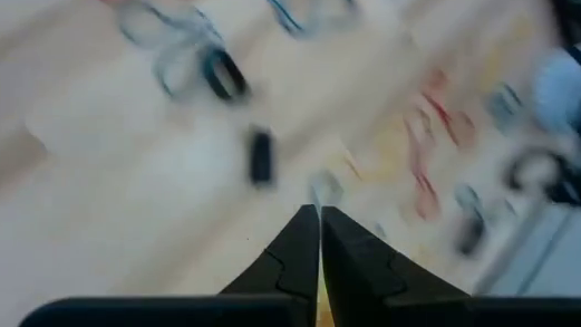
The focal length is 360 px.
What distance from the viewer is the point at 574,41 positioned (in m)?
0.61

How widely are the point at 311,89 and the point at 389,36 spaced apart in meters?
0.13

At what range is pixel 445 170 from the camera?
49.3cm

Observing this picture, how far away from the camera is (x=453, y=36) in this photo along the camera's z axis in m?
0.48

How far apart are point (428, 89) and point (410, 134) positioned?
65 mm

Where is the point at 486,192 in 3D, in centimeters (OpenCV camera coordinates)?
(29.4, 4.3, 54.1)

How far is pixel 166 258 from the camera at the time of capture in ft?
1.05

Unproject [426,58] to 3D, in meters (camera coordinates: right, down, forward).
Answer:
(0.174, -0.134, 0.460)

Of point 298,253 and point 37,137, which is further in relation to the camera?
point 37,137

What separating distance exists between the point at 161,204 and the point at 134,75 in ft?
0.37

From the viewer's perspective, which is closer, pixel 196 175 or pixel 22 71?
pixel 22 71

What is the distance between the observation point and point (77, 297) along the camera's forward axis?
0.29m

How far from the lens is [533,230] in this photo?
61.3 cm

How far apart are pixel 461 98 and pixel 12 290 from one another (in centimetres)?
53.4

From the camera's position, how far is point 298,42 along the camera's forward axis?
0.37 metres

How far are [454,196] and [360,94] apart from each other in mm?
217

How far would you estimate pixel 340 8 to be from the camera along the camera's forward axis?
0.39 metres

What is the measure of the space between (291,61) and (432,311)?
346 mm

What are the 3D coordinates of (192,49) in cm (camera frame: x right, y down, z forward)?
(-8.7, -10.1, 31.8)

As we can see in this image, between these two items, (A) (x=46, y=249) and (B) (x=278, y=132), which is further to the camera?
(B) (x=278, y=132)

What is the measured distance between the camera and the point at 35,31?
26.2 centimetres

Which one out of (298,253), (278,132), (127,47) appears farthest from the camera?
(278,132)

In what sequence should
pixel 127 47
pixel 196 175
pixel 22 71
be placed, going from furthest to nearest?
pixel 196 175 > pixel 127 47 > pixel 22 71
